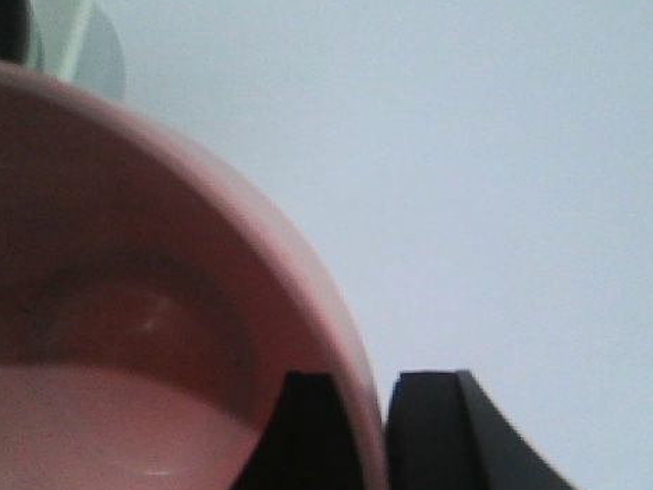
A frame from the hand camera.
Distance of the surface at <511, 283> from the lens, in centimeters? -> approximately 40.9 cm
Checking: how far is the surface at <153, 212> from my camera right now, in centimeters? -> approximately 15.1 cm
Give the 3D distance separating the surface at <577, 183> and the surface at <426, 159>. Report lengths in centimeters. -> approximately 10.3 cm
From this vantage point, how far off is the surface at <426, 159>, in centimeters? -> approximately 40.4 cm
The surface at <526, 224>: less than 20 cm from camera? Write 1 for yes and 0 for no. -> 0
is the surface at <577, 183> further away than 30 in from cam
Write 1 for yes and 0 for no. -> 0
